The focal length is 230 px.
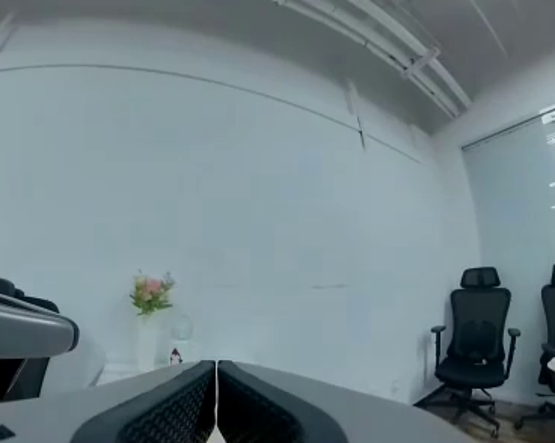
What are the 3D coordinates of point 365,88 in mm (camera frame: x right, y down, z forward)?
(776, -1122, 1833)

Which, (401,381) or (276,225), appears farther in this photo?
(401,381)

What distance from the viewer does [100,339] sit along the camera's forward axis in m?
0.595

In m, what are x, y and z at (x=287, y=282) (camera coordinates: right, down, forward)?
(0.051, 0.281, 1.037)

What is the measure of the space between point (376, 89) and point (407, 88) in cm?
50.5

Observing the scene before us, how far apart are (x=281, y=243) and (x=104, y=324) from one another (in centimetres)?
83.2

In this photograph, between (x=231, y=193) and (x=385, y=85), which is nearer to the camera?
(x=231, y=193)

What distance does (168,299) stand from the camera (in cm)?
72.3

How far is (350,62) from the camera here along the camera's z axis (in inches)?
73.46

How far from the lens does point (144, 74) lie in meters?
0.935

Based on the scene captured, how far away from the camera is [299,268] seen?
1.086 metres

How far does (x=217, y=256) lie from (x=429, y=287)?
1590mm

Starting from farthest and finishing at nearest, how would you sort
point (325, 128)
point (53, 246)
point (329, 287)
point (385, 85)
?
point (385, 85)
point (325, 128)
point (329, 287)
point (53, 246)

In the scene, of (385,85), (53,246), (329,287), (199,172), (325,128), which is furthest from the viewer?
(385,85)

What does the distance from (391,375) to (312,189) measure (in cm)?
128.4

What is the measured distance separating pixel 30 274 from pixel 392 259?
1895 mm

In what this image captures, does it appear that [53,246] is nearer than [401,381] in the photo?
Yes

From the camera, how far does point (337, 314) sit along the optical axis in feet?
3.730

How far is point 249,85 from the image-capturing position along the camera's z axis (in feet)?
4.033

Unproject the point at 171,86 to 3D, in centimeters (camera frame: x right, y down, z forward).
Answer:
(-49.8, -70.3, 99.1)

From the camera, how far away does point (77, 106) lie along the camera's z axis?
0.743m

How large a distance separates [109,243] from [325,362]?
1.152m

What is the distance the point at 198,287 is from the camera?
2.746 feet
